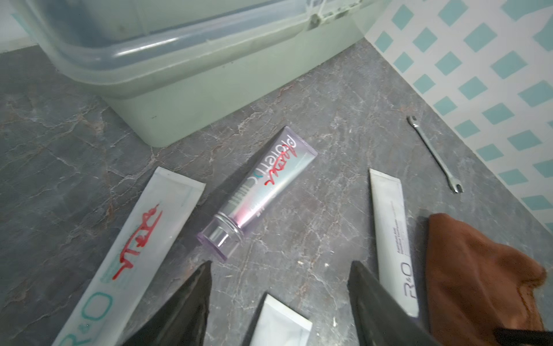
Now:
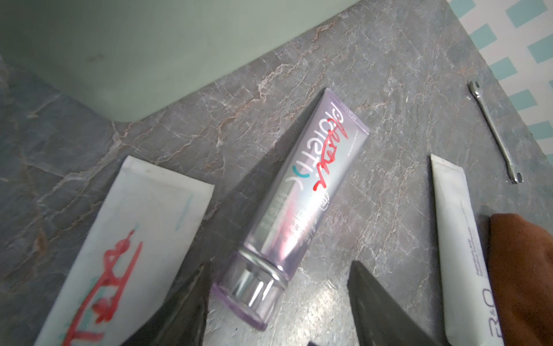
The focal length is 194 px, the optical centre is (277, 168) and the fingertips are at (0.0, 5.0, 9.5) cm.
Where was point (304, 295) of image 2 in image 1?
[263, 259]
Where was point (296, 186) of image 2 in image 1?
[254, 182]
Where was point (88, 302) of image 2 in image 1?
[133, 236]
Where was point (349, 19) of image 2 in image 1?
[304, 81]
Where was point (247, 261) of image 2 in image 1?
[219, 220]
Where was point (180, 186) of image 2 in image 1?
[186, 183]
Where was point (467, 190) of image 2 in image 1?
[402, 195]
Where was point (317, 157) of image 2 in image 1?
[270, 166]
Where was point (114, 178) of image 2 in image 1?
[150, 178]
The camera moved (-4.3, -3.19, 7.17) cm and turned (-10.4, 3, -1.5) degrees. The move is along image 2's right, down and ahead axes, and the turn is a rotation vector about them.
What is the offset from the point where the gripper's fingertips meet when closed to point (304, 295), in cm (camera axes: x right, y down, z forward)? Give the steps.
Match in image 1: (263, 259)
Lens distortion: small
Corrected for the turn = (263, 259) rotated by (10.4, -3, 1.5) degrees = (252, 219)
Shift in y = 219 - 295 = -76 px
Pixels from centre = 219 - 168 = 51 px
Depth = (focal length * move down - pixels from centre * move ahead) / shift = (194 * (-3.19) - 51 * 7.17) / (-76) = (-618.86 - 365.67) / (-76) = -984.53 / (-76) = 13.0 cm
Right of the camera: about 1.9 cm
Down from the camera: about 8.0 cm
From the fingertips = (right, down, depth) - fingertips = (1.9, 8.0, 13.0) - (0.0, 5.0, 9.5) = (1.9, 3.0, 3.5) cm
Would the fingertips close on that exact spot? no
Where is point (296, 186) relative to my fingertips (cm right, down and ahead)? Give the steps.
Match in image 1: (254, 182)
Lens distortion: small
Corrected for the turn = (254, 182) rotated by (10.4, -3, 1.5) degrees = (244, 146)
Shift in x = 244 - 296 = -52 px
Pixels from centre = 244 - 277 = -33 px
Depth = (focal length * move right - pixels from centre * move ahead) / shift = (194 * (-4.3) - (-33) * 7.17) / (-52) = (-834.2 - (-236.61)) / (-52) = -597.59 / (-52) = 11.5 cm
Right of the camera = (x - centre x) * depth / focal length = (296 - 277) * 11.5 / 194 = 1.1 cm
Down from the camera = (y - centre y) * depth / focal length = (186 - 168) * 11.5 / 194 = 1.1 cm
From the fingertips = (right, down, depth) - fingertips = (1.1, 1.1, 11.5) - (0.0, 5.0, 9.5) = (1.1, -3.9, 2.0) cm
Would the fingertips close on that exact spot? no
